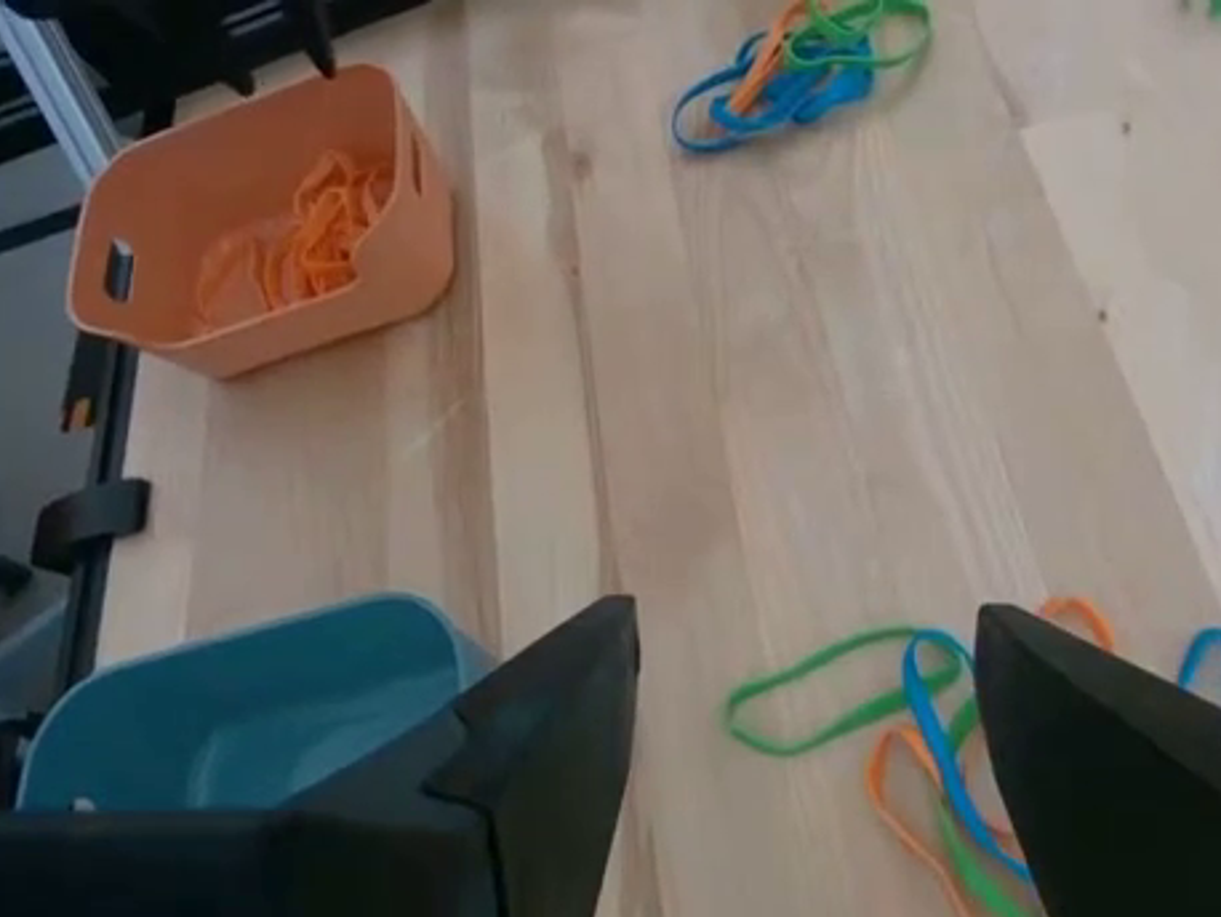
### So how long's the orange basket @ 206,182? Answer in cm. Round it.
Based on the photo, the length of the orange basket @ 206,182 is estimated at 16 cm.

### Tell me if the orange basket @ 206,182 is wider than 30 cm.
No

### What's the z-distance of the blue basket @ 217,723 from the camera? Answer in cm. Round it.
The blue basket @ 217,723 has a depth from the camera of 31 cm.

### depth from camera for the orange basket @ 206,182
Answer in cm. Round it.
The orange basket @ 206,182 appears at a camera distance of 40 cm.

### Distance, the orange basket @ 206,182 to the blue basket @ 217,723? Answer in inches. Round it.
The actual distance between the orange basket @ 206,182 and the blue basket @ 217,723 is close to 10 in.

